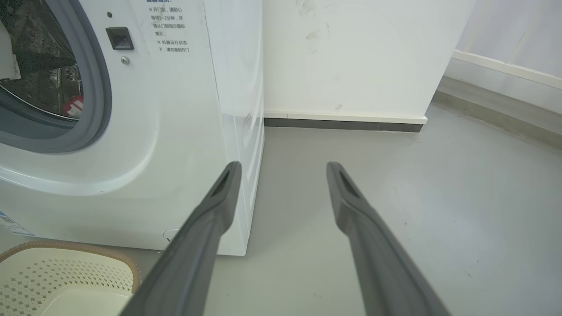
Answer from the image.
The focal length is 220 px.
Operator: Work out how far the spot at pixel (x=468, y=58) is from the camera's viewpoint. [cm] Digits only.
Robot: 114.1
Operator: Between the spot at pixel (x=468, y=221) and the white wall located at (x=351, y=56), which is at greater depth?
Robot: white wall located at (x=351, y=56)
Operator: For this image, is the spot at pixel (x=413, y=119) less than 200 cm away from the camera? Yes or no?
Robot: yes
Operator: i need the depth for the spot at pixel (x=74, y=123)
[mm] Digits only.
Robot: 388
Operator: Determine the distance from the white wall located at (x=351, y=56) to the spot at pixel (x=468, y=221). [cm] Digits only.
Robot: 65.0
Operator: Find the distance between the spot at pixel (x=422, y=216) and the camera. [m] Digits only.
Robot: 0.637
